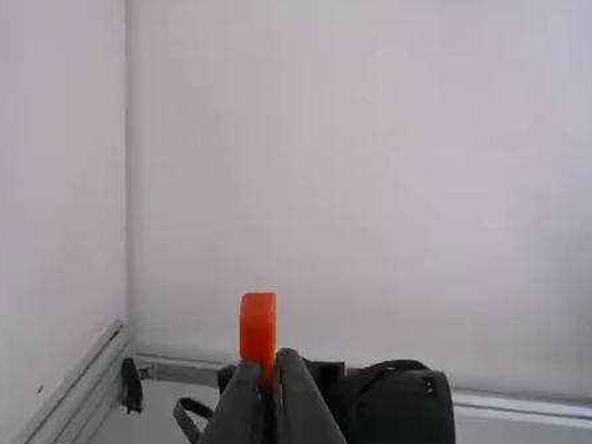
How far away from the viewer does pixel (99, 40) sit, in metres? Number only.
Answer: 0.782
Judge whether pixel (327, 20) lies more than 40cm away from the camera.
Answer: yes
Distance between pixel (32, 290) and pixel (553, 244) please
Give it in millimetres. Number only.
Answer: 855
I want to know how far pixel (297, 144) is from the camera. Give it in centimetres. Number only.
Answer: 91.9
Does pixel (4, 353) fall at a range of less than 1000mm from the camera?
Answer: yes
